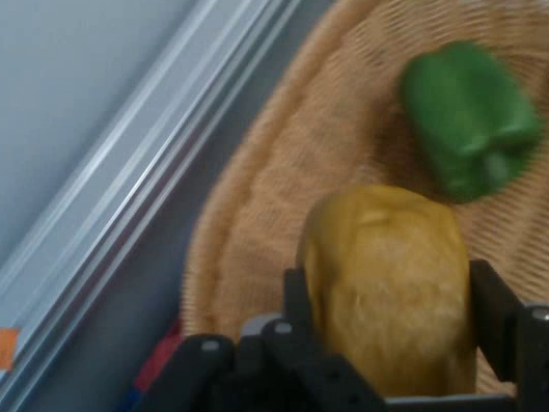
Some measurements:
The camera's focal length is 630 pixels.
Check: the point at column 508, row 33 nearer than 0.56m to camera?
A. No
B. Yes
B
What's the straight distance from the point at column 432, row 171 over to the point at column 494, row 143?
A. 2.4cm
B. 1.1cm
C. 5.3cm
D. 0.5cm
C
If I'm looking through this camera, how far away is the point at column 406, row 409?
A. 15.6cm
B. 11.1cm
B
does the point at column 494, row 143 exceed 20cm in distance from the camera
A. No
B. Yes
B
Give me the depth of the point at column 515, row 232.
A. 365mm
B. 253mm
A
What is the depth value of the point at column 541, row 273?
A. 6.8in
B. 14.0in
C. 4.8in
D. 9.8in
B
